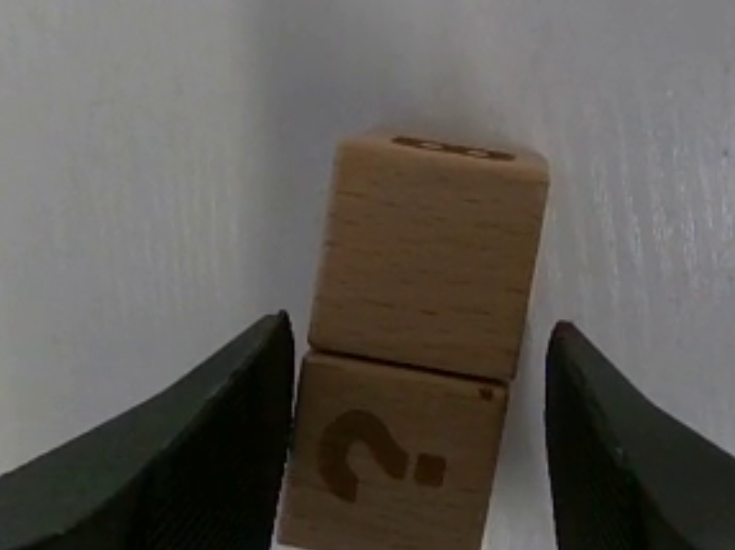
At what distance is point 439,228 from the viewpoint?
0.450ft

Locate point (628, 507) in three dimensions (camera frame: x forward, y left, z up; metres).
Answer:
(0.082, -0.021, -0.019)

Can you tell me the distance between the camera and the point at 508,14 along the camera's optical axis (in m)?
0.158

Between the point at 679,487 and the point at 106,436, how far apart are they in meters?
0.056

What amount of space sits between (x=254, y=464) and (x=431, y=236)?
0.038 metres

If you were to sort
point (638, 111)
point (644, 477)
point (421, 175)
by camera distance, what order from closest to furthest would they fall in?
point (644, 477) → point (421, 175) → point (638, 111)

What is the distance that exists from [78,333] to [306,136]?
54 mm

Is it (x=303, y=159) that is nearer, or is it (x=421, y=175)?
(x=421, y=175)

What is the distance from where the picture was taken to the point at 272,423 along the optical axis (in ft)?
0.449

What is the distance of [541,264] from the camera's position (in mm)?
165

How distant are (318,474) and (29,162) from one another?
76 mm

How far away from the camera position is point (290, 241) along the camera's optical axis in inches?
6.73

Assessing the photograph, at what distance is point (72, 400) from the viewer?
18.2 centimetres

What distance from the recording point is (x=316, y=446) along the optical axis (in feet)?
0.473

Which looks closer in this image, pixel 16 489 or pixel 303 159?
pixel 16 489

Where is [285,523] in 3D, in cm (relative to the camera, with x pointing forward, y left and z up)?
(14.7, 1.1, -3.5)

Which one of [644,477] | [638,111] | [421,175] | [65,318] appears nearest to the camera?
[644,477]

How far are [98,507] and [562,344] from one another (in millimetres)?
69

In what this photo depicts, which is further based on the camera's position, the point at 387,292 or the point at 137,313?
the point at 137,313

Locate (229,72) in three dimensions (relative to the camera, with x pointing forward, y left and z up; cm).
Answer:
(16.7, 2.3, 3.3)

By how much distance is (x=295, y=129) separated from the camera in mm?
167

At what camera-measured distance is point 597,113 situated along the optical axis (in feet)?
0.521

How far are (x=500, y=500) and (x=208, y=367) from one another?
0.230 feet
